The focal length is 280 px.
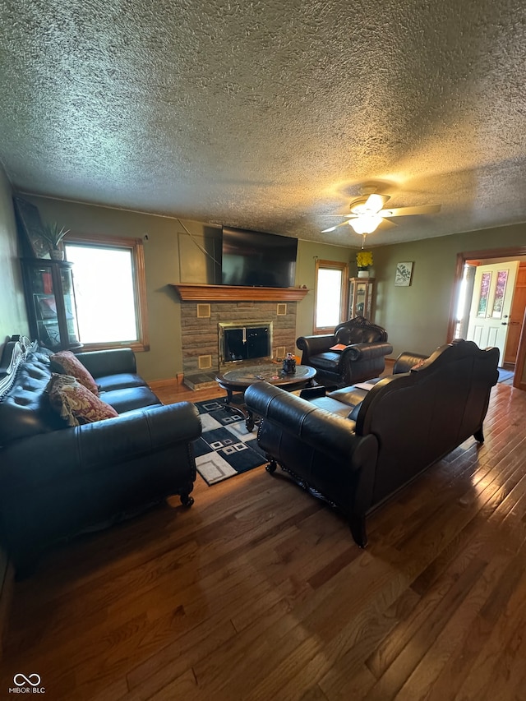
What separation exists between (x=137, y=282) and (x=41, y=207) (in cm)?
126

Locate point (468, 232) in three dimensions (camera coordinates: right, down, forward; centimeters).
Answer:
(343, -197, 467)

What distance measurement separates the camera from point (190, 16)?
110 cm

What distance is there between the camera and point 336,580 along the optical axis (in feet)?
4.54

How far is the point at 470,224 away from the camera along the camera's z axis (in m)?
4.29

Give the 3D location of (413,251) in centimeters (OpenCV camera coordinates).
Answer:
(293, -191, 544)

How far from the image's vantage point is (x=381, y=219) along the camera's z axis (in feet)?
9.75

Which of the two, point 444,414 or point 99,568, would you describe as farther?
point 444,414

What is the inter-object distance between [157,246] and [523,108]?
385 centimetres

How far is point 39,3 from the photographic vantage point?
1054 millimetres

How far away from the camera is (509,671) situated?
1.05m

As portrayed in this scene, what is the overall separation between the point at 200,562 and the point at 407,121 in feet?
9.34

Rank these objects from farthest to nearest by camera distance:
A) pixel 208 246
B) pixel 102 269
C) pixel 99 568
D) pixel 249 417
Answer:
1. pixel 208 246
2. pixel 102 269
3. pixel 249 417
4. pixel 99 568

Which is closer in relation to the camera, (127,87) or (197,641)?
(197,641)

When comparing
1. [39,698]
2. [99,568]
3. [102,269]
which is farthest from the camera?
[102,269]

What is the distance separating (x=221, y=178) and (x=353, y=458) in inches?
105

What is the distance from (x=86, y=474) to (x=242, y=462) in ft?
3.92

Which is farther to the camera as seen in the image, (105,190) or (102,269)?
(102,269)

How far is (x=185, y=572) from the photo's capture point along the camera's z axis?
4.66ft

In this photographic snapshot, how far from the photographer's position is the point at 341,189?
116 inches

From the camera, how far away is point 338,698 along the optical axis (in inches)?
38.5

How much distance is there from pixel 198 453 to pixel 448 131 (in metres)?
3.02

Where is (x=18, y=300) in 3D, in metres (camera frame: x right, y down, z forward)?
(-2.35, -0.48, 2.69)
